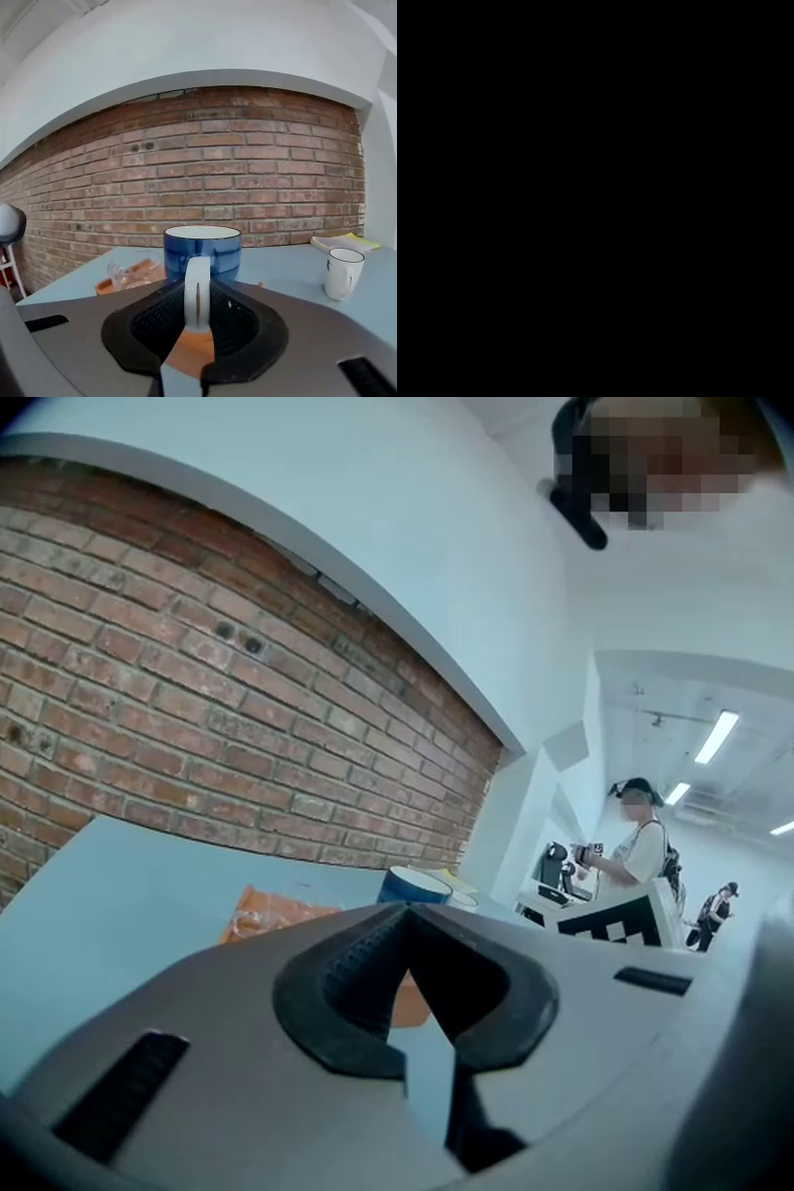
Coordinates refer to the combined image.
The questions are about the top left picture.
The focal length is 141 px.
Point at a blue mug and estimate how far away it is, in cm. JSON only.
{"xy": [202, 249], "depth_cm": 11.1}
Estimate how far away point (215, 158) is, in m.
0.530
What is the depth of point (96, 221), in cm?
61.5
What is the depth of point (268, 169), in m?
0.511
